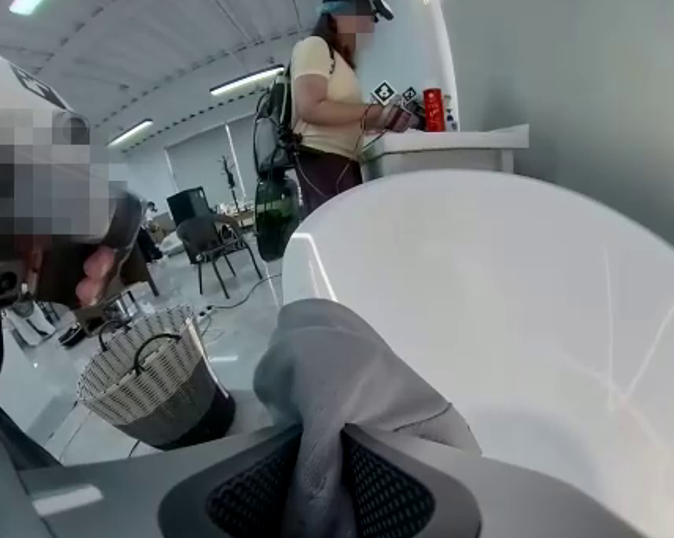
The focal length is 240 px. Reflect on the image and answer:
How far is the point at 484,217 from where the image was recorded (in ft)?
1.75

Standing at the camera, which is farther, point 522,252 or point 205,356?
point 205,356

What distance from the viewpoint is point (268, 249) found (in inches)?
44.18

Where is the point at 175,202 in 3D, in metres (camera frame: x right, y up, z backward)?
(-2.123, 0.955, -2.802)

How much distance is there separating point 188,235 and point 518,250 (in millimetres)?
2150

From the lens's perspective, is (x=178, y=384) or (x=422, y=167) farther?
(x=422, y=167)

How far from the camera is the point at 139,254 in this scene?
2.04 m

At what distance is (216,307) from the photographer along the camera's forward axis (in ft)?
5.28

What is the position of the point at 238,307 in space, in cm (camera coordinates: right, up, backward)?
(-68.1, -25.3, -154.5)

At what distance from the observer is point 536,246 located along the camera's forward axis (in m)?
0.48

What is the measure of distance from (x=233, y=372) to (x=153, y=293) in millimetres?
1941

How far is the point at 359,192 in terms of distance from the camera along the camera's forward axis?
0.49m

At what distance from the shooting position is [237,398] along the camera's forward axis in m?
0.80

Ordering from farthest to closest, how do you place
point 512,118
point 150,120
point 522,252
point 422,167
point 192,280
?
point 150,120 → point 192,280 → point 512,118 → point 422,167 → point 522,252

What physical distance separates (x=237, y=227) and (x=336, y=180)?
4.466ft

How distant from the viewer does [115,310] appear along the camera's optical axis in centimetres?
168.7

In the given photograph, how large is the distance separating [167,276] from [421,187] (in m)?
3.46
